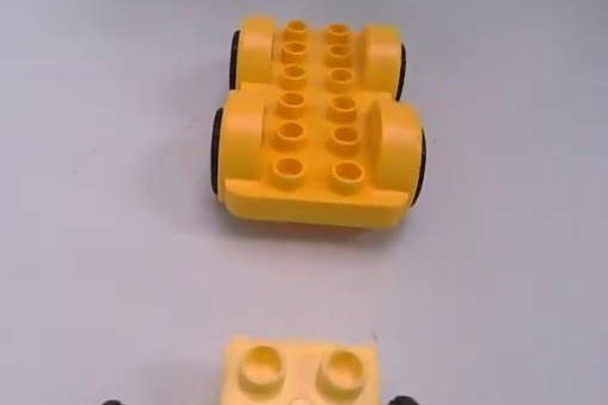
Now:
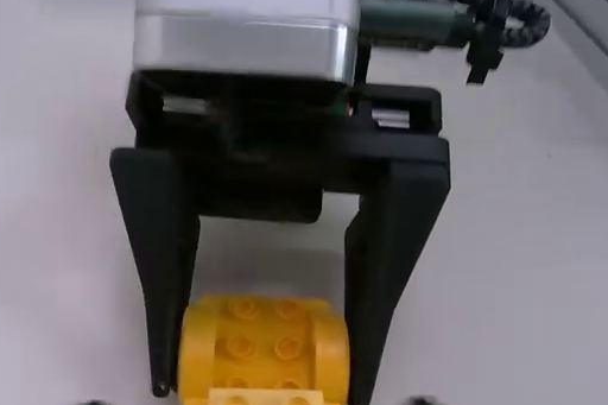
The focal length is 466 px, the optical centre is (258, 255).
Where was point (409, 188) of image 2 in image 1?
out of view
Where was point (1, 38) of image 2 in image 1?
out of view
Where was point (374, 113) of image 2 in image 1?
out of view
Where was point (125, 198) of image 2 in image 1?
moved
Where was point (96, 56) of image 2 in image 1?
out of view
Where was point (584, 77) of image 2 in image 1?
out of view
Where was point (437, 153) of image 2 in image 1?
moved
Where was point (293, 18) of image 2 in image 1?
out of view
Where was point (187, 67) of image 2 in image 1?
moved
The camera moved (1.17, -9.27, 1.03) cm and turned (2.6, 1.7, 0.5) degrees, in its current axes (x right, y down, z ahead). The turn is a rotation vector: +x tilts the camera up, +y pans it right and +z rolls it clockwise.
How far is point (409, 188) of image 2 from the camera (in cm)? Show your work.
In image 1: out of view, so can't triangulate
Depth by eye ≈ 13.2 cm
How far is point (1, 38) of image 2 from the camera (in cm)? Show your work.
In image 1: out of view, so can't triangulate
Depth by eye ≈ 32.7 cm
